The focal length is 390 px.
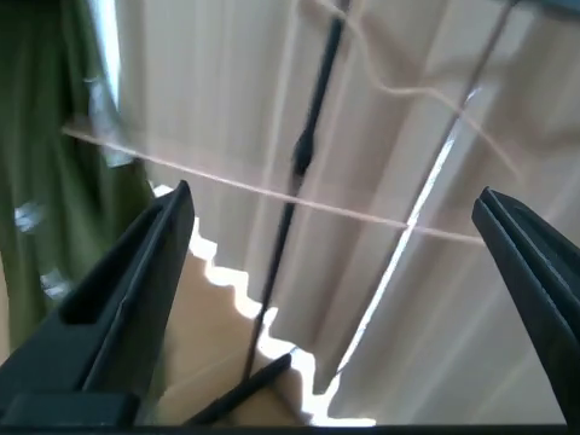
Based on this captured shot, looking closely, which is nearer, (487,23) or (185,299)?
(487,23)

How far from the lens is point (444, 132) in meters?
0.631

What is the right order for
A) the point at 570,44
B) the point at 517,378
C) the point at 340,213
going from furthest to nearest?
the point at 340,213, the point at 517,378, the point at 570,44

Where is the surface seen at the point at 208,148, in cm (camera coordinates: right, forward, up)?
(-27.5, 135.2, 23.6)

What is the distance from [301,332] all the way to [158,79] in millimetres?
1059

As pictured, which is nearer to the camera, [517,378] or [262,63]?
[517,378]

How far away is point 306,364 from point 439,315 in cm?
59.3

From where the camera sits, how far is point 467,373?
0.743 meters

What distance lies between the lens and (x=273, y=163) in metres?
1.046

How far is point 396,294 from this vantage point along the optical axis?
80.4 centimetres

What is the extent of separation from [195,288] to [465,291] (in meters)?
1.000

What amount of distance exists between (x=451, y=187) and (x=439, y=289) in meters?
0.227

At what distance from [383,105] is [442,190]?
0.675ft

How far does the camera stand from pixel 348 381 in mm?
1029

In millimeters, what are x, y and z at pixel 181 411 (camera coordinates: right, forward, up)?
(-299, 1094, -541)

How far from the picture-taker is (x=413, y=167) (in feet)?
2.341

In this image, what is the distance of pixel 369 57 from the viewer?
0.700m

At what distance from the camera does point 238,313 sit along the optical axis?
1.384 metres

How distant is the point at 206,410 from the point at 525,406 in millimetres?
793

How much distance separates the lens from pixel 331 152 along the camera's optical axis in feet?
2.765

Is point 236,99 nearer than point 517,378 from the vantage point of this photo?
No

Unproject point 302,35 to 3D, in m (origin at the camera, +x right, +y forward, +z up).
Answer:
(0.028, 0.814, 0.378)

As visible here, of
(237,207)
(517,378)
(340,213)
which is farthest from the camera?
(237,207)
